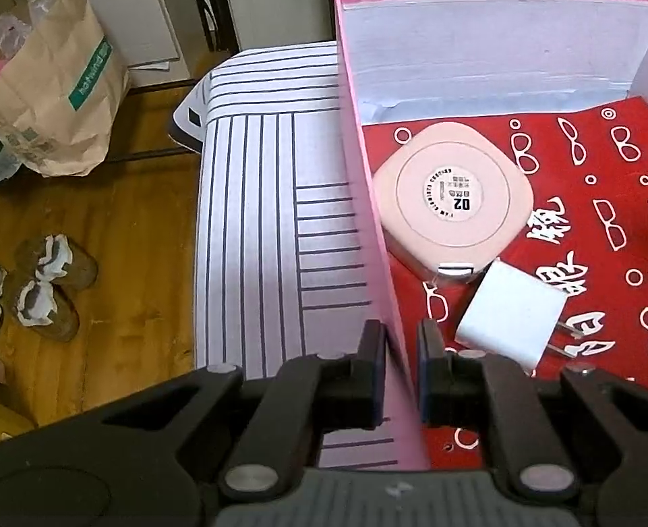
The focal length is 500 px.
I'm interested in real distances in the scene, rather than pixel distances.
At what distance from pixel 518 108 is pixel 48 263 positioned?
3.402 ft

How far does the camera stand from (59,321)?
96.4cm

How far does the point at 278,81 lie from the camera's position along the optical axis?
1.122ft

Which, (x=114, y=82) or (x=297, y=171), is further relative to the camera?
(x=114, y=82)

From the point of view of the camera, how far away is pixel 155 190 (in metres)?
1.144

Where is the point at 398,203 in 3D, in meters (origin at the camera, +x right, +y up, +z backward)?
(0.036, 0.029, -0.244)

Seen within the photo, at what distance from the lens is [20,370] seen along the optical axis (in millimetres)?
963

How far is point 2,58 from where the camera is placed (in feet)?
2.590

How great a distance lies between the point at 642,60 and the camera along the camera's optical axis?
265 millimetres

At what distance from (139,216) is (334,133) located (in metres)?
0.914

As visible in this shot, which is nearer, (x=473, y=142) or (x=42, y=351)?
(x=473, y=142)

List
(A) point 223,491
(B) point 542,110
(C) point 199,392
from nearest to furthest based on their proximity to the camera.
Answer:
(A) point 223,491 → (C) point 199,392 → (B) point 542,110

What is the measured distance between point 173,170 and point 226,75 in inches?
34.08

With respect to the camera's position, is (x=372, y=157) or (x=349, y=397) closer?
(x=349, y=397)

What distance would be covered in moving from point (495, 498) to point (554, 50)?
0.280 metres

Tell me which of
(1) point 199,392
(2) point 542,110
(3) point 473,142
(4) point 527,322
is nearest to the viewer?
(1) point 199,392

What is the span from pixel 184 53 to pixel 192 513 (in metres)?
1.323

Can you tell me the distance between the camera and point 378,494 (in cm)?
5.9

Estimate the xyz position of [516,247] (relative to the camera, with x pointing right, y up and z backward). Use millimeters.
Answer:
(103, 8, -259)

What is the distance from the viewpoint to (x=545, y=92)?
28.8cm

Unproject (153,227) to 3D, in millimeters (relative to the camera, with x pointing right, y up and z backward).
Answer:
(-389, 74, -1101)

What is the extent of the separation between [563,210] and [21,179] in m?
1.372

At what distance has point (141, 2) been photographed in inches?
40.88
